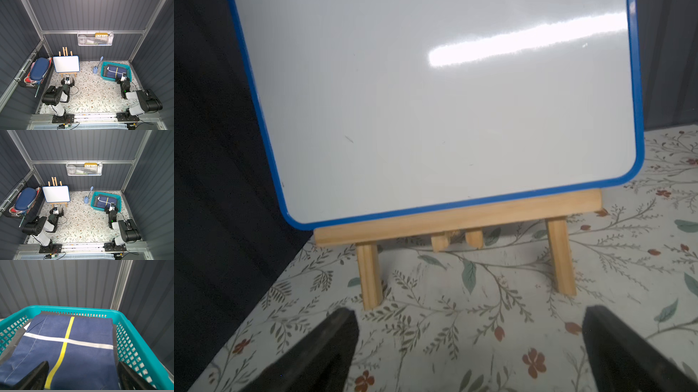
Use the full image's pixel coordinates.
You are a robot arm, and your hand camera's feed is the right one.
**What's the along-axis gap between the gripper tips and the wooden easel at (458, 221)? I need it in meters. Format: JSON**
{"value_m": 0.089}

